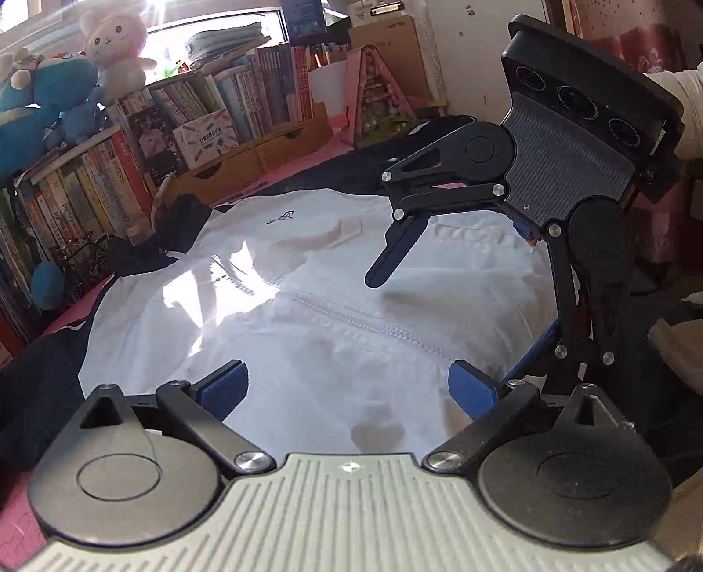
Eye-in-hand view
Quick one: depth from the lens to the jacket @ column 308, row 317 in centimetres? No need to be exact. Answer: Maybe 23cm.
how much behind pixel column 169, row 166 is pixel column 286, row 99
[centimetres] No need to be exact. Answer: It's 18cm farther away.
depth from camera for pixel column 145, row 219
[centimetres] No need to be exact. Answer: The depth is 51cm.
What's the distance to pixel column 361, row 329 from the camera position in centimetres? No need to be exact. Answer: 21cm.
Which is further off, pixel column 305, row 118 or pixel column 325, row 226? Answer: Pixel column 305, row 118 is further away.
